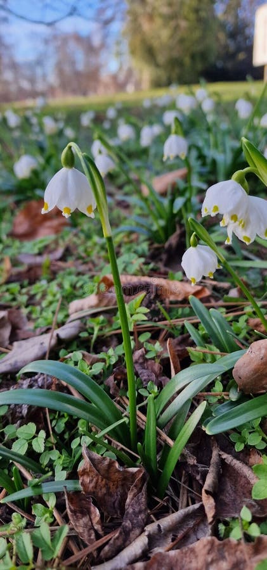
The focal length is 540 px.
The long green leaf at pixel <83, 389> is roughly 1.0 cm across.
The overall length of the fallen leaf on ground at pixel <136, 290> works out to 10.4 cm.
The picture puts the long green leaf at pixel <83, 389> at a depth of 28.7 cm.
